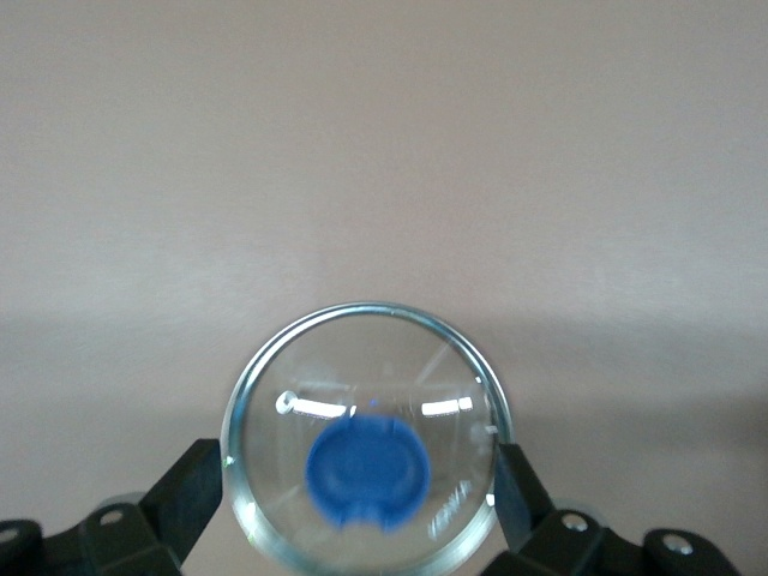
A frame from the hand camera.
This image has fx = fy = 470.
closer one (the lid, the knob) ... the knob
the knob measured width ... 2.5in
